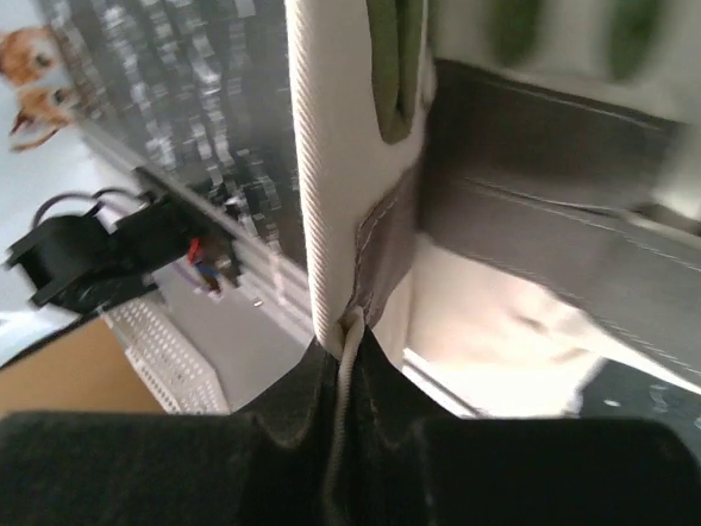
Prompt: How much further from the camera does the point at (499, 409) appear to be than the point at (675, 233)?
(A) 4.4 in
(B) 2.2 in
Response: (A)

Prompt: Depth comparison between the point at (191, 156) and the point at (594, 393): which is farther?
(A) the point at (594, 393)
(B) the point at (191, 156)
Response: (B)

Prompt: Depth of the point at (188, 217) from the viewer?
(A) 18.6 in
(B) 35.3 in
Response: (A)

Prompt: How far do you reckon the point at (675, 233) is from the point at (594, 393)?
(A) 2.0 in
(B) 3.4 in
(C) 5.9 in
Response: (B)

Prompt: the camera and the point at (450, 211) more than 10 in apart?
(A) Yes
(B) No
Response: (B)

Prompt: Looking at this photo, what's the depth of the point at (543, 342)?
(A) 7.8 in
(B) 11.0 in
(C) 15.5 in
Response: (A)

